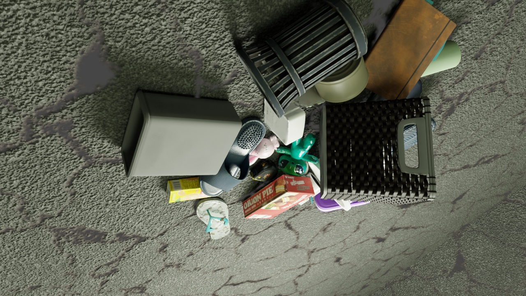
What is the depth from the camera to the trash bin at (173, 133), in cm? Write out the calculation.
Edge pixels: (124, 133), (238, 133)
Physical span across the line of sight ~ 26.1 cm
Span in the image = 238 - 124 = 114 px
Focal length ~ 380 px
Depth = focal length * physical span / span in the image = 380 * 26.1 / 114 = 87.0 cm
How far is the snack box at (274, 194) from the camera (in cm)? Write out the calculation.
Edge pixels: (243, 213), (311, 179)
Physical span across the line of sight ~ 23.9 cm
Span in the image = sqrt((311 - 243)**2 + (213 - 179)**2) = 76 px
Depth = focal length * physical span / span in the image = 380 * 23.9 / 76 = 119.5 cm
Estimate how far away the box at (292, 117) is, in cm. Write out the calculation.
Edge pixels: (263, 117), (324, 101)
Physical span across the line of sight ~ 15.8 cm
Span in the image = sqrt((324 - 263)**2 + (117 - 101)**2) = 63 px
Depth = focal length * physical span / span in the image = 380 * 15.8 / 63 = 95.3 cm
